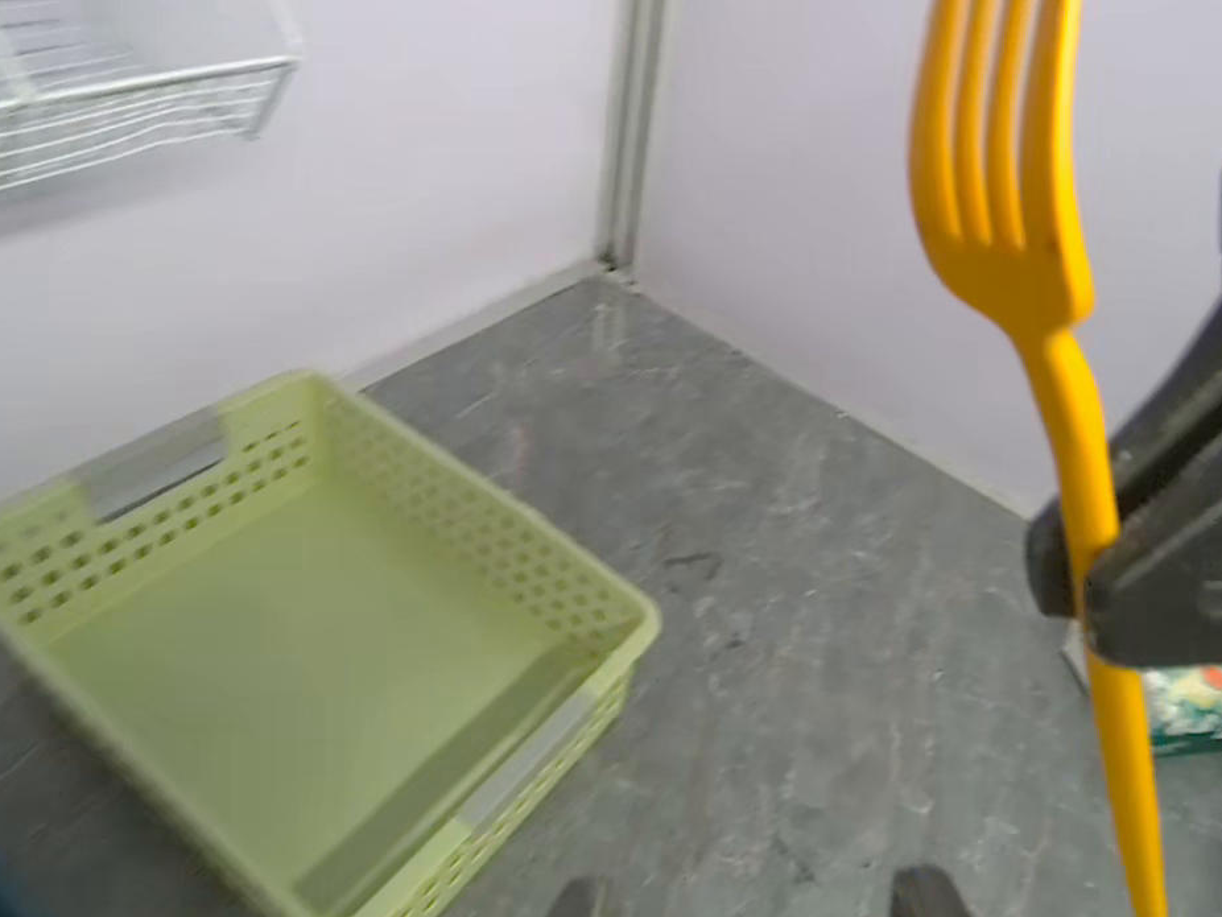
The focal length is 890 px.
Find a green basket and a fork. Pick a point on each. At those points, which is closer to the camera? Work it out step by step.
Green basket: pixel (333, 644), depth ≈ 52.0 cm
Fork: pixel (993, 177), depth ≈ 9.6 cm
Depths: 9.6 < 52.0
Closer: fork
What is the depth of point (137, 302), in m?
0.56
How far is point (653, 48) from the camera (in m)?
0.83
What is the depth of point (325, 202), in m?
0.65
